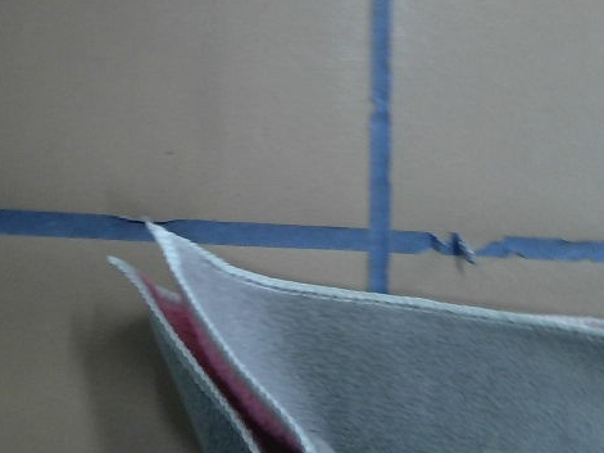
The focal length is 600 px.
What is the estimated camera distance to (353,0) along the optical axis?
27.7cm

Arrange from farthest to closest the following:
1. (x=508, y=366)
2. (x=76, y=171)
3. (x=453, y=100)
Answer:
(x=453, y=100) → (x=508, y=366) → (x=76, y=171)

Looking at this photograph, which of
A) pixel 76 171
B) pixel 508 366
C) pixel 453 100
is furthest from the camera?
pixel 453 100

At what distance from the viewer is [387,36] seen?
279mm

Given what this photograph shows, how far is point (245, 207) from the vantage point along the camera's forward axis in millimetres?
252

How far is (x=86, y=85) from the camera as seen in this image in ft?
0.80

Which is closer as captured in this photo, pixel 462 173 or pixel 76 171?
pixel 76 171

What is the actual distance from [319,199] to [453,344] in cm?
8.4

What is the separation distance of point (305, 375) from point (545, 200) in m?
0.14

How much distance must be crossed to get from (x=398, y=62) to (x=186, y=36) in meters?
0.10

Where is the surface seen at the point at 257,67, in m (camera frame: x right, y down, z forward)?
(-0.020, -0.070, 0.262)

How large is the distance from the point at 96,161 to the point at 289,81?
0.09 metres

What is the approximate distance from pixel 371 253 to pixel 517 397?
0.284 ft

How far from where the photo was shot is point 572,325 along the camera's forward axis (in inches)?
10.66

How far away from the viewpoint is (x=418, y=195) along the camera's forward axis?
272mm

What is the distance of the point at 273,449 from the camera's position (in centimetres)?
19.2

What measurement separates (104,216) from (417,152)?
5.54 inches

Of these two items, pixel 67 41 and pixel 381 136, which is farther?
pixel 381 136

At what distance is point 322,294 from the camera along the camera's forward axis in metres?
0.25

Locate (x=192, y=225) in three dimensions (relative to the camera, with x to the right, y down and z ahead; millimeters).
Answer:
(-45, -1, 246)

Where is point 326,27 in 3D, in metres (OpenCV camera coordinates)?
(0.011, -0.091, 0.272)

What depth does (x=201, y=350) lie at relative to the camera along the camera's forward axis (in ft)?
0.73
